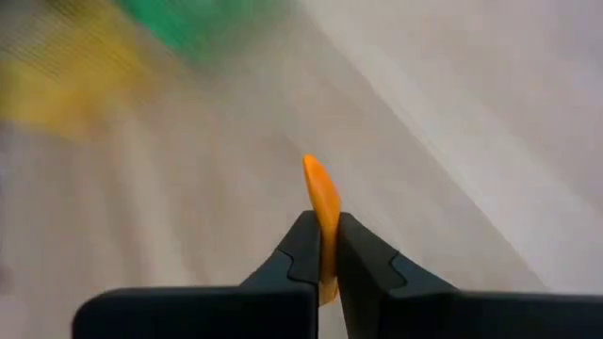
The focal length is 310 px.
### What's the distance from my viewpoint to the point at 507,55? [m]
0.201 m

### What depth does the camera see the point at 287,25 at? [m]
0.271 m

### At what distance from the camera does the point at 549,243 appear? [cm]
16.3 cm

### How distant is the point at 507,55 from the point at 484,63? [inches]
0.6 in

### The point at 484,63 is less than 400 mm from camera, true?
yes

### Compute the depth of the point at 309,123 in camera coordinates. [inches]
9.2 in

